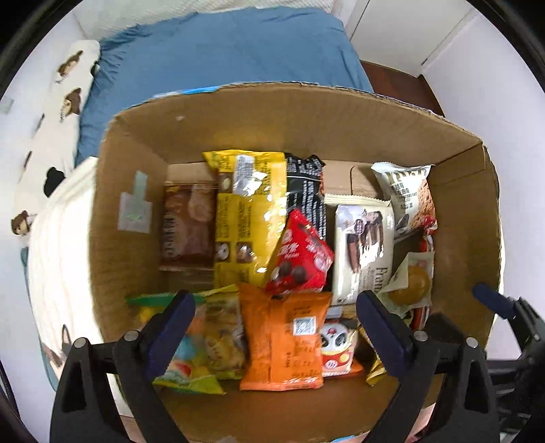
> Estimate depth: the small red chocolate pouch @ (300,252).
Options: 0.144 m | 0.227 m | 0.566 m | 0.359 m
0.144 m
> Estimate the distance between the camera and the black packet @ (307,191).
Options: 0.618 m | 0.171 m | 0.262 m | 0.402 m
0.171 m
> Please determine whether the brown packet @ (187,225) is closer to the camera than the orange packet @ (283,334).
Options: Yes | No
No
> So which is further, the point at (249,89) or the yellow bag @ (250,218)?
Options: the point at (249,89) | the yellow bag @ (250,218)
the yellow bag @ (250,218)
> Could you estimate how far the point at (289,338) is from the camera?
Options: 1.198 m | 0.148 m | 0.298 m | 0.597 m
0.148 m
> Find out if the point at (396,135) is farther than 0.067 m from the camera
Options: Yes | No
Yes
